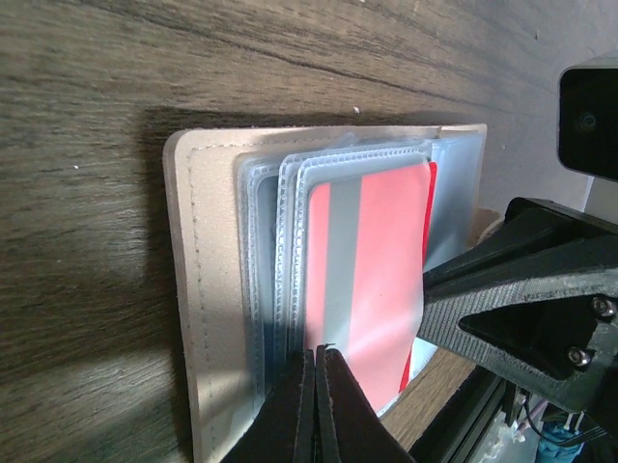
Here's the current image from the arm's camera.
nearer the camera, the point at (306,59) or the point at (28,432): The point at (28,432)
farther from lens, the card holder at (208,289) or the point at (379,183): The point at (379,183)
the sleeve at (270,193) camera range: 0.079 metres
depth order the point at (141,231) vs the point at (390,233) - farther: The point at (390,233)
